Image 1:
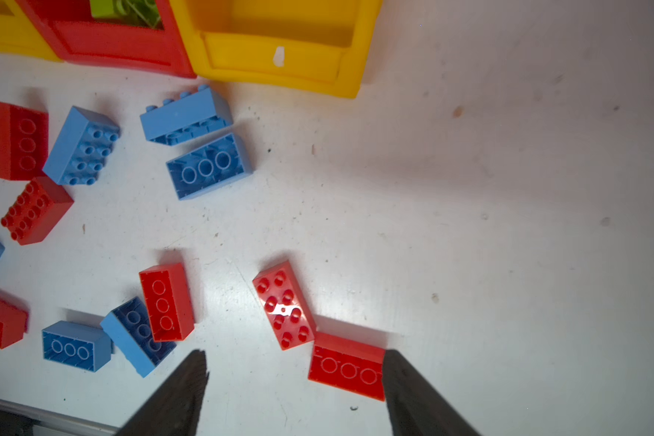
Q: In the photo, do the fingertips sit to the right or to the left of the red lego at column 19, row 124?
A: right
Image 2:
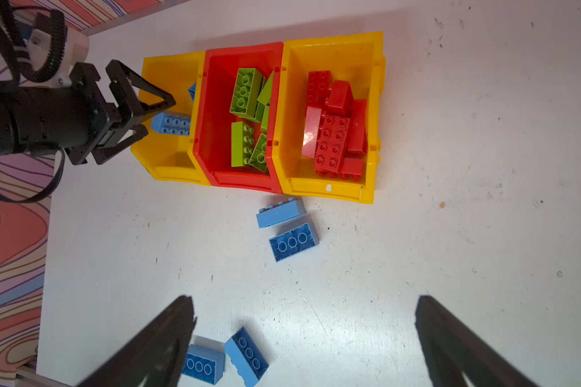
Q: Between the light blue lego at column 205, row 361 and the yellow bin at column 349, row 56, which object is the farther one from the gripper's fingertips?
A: the light blue lego
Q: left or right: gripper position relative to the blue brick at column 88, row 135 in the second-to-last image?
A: right
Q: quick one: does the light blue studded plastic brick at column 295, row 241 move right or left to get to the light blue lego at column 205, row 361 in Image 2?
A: left
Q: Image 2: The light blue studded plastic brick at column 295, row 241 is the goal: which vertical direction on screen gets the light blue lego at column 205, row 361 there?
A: up
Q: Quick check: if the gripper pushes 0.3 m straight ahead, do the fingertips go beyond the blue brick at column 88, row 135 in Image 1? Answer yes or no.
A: yes
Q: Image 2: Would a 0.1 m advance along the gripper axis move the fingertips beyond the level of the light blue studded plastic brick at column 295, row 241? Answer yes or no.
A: no
